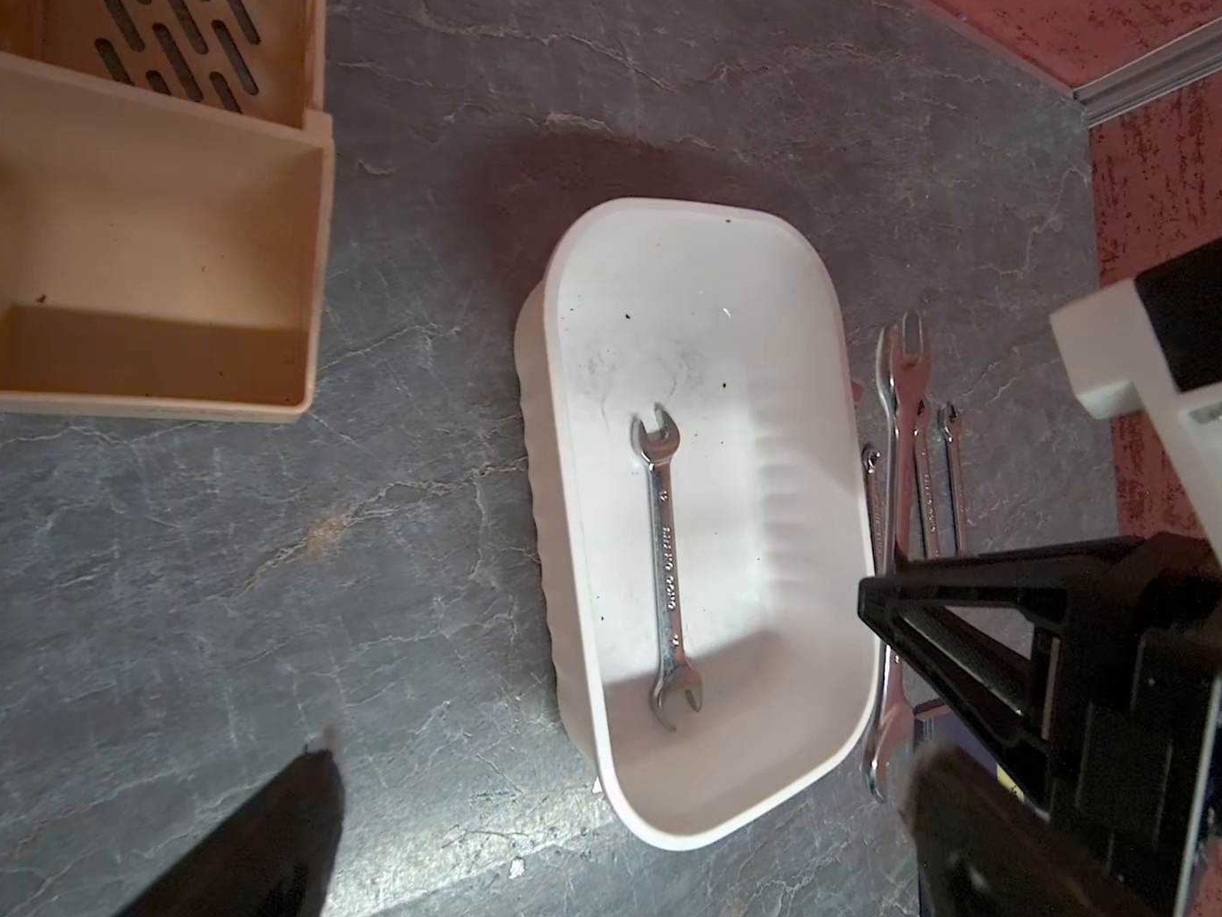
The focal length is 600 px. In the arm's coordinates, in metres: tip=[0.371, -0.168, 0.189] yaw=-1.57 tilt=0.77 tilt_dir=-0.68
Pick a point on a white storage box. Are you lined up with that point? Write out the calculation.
White storage box: at (823, 426)
Where the gripper would land if it went straight down: (400, 610)
Error right in the picture ≈ 0.200 m
Error up in the picture ≈ 0.078 m
Picture right, in the arm's axes = (cos(yaw), sin(yaw)) = (cos(-1.57), sin(-1.57)) = (0.001, -1.000)
Picture up, in the arm's axes = (-sin(yaw), cos(yaw)) = (1.000, 0.001)
Move = error right × picture right + error up × picture up = 0.200 × (0.001, -1.000) + 0.078 × (1.000, 0.001) = (0.078, -0.200) m
Target = tip + move = (0.371, -0.168) + (0.078, -0.200) = (0.449, -0.368) m
Distance to move = √(0.078² + (-0.200)²) = 0.215 m
Lined up (within 0.02 m)? 0.215 ≥ 0.02, so no
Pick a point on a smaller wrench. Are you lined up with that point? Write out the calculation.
Smaller wrench: at (667, 555)
Where the gripper would land if it went straight down: (400, 610)
Error right in the picture ≈ 0.130 m
Error up in the picture ≈ 0.016 m
Picture right, in the arm's axes = (cos(yaw), sin(yaw)) = (cos(-1.57), sin(-1.57)) = (0.001, -1.000)
Picture up, in the arm's axes = (-sin(yaw), cos(yaw)) = (1.000, 0.001)
Move = error right × picture right + error up × picture up = 0.130 × (0.001, -1.000) + 0.016 × (1.000, 0.001) = (0.016, -0.130) m
Target = tip + move = (0.371, -0.168) + (0.016, -0.130) = (0.387, -0.298) m
Distance to move = √(0.016² + (-0.130)²) = 0.131 m
Lined up (within 0.02 m)? 0.131 ≥ 0.02, so no
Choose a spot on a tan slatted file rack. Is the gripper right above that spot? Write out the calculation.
Tan slatted file rack: at (58, 231)
Where the gripper would land if it went straight down: (400, 610)
Error right in the picture ≈ -0.111 m
Error up in the picture ≈ 0.123 m
Picture right, in the arm's axes = (cos(yaw), sin(yaw)) = (cos(-1.57), sin(-1.57)) = (0.001, -1.000)
Picture up, in the arm's axes = (-sin(yaw), cos(yaw)) = (1.000, 0.001)
Move = error right × picture right + error up × picture up = -0.111 × (0.001, -1.000) + 0.123 × (1.000, 0.001) = (0.123, 0.111) m
Target = tip + move = (0.371, -0.168) + (0.123, 0.111) = (0.494, -0.057) m
Distance to move = √(0.123² + 0.111²) = 0.166 m
Lined up (within 0.02 m)? 0.166 ≥ 0.02, so no
